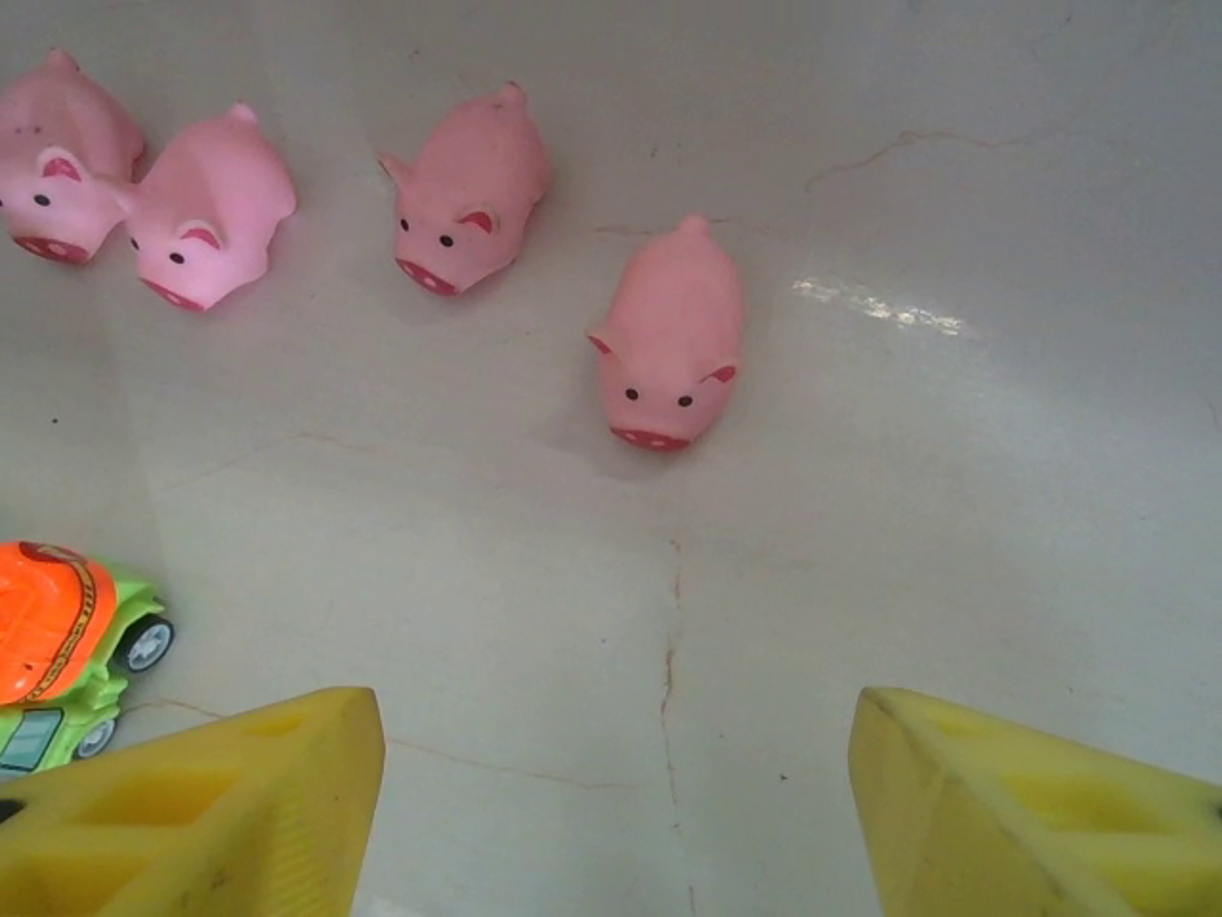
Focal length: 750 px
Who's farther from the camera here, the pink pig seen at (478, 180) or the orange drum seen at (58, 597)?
pink pig

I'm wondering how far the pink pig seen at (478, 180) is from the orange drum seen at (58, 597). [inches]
5

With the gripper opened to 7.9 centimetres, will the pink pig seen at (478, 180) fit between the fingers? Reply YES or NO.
YES

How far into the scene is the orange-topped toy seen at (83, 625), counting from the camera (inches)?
6

